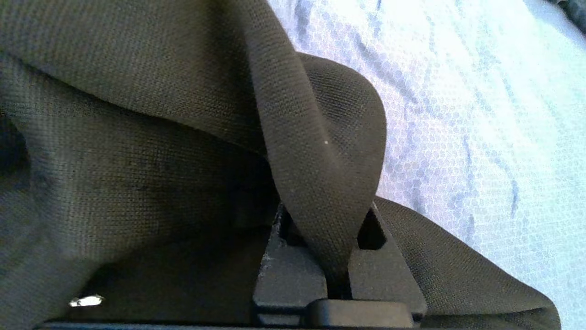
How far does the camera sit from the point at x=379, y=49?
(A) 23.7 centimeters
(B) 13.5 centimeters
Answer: (A)
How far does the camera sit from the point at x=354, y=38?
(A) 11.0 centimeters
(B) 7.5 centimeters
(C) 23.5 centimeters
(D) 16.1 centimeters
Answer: (C)
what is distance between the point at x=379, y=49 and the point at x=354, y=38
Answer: 2.3 centimeters.
